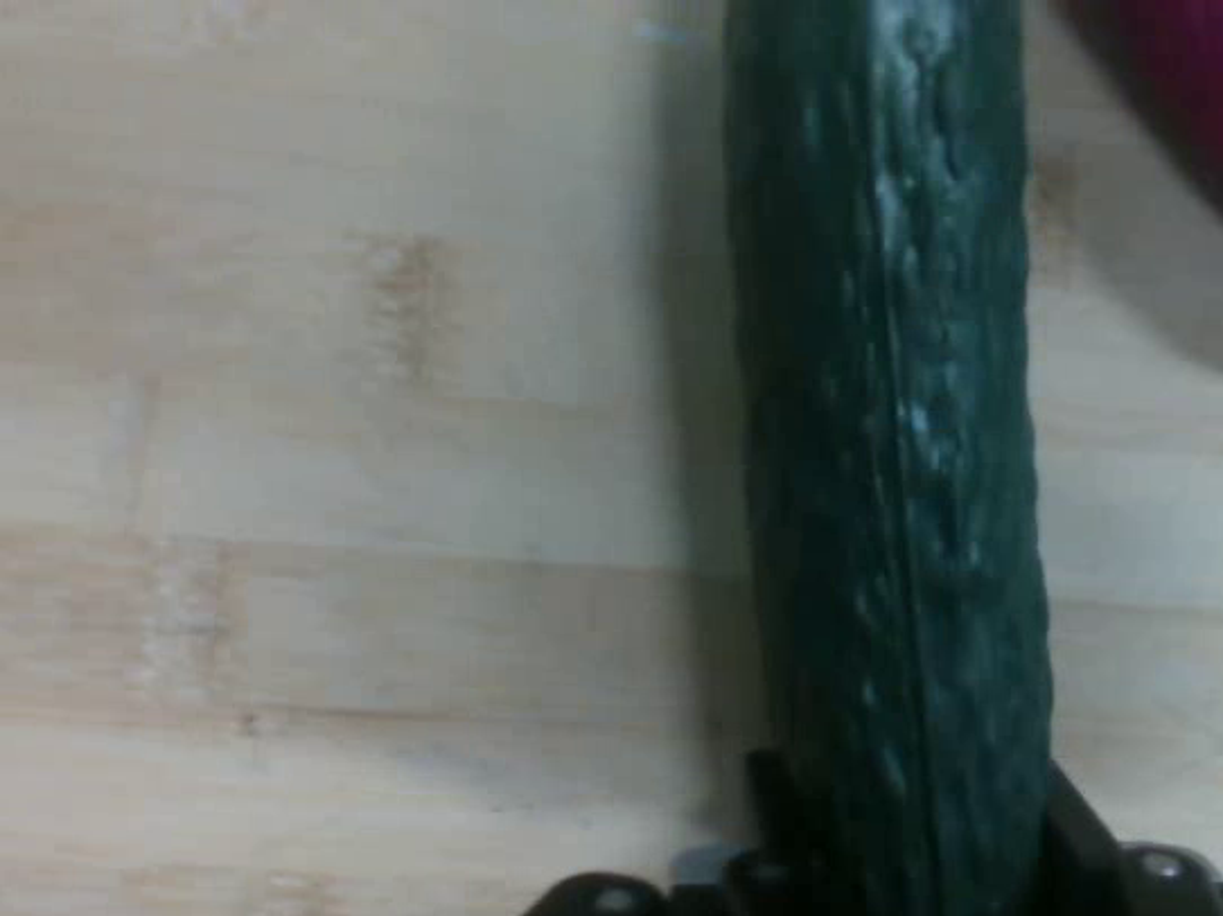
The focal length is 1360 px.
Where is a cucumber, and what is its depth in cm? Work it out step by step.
Position in the image: (874, 111)
Opposite edges: (752, 525), (1034, 512)
Span in pixels = √((1034 - 752)² + (525 - 512)²) = 282 px
Real span ≈ 3.2 cm
Distance from the camera = focal length × real span / span in pixels = 1360 × 3.2 / 282 = 15.4 cm
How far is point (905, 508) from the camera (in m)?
0.14
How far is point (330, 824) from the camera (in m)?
0.20
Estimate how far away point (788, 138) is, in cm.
14.6
